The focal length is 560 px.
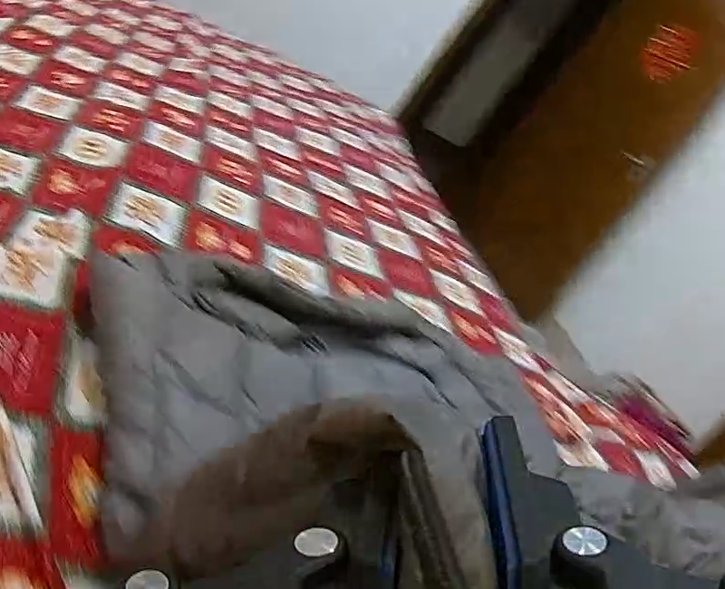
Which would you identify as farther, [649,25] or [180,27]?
[649,25]

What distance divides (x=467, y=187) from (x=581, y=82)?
949 millimetres

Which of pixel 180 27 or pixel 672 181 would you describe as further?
pixel 672 181

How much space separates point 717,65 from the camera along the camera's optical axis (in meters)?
2.027

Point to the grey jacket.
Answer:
(220,372)

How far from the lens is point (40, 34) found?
74.4cm

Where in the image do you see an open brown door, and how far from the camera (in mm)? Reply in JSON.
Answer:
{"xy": [619, 137], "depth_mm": 2426}

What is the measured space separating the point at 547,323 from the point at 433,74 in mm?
1360

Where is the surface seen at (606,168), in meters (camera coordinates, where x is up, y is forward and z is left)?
(0.621, 2.450, -1.176)

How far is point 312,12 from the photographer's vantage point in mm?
2171

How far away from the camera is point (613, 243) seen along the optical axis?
7.995ft

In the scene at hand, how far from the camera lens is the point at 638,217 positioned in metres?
2.343

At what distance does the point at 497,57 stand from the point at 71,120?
3.891m

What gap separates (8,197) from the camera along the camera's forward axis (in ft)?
1.513

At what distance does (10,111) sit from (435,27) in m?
2.222

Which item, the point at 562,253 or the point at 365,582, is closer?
the point at 365,582

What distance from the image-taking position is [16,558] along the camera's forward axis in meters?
0.248

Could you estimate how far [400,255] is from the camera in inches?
34.83

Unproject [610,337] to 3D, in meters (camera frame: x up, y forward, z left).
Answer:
(-0.199, 2.310, -1.112)
